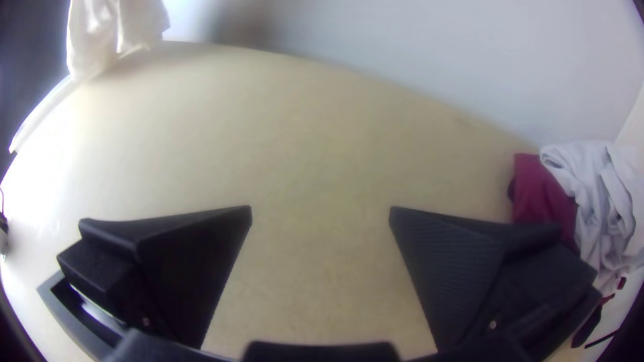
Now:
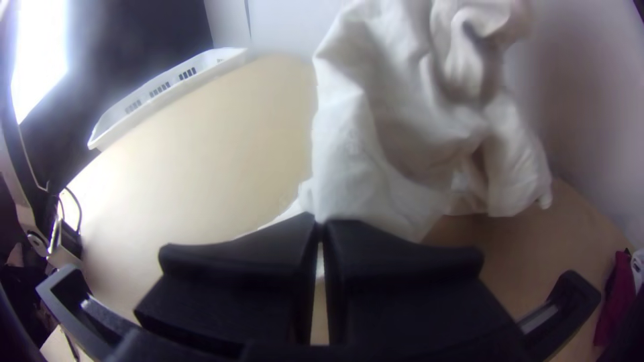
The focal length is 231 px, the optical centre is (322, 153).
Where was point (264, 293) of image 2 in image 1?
on the gripper
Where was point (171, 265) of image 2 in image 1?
on the gripper
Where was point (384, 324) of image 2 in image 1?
on the gripper
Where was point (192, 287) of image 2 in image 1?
on the gripper
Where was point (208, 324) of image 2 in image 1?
on the gripper
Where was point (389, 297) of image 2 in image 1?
on the gripper
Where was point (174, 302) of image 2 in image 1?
on the gripper
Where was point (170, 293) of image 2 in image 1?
on the gripper
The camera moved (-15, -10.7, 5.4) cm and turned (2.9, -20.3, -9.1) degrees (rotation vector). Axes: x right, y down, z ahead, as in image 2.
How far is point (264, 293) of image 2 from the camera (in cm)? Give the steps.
In image 1: it moves with the camera, so can't triangulate
Depth ≈ 3.7 cm
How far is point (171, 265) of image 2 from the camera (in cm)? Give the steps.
In image 1: it moves with the camera, so can't triangulate
Depth ≈ 3.5 cm
